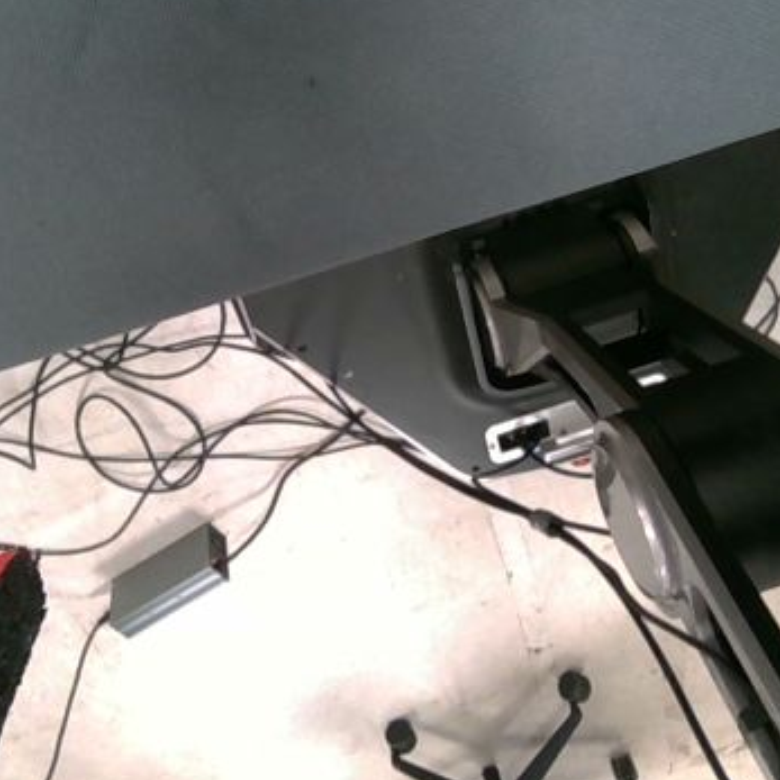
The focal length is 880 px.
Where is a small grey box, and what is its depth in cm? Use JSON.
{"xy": [180, 572], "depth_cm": 141.9}
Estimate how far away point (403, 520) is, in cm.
151.4
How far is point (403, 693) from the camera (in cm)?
180.9
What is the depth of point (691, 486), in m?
0.458
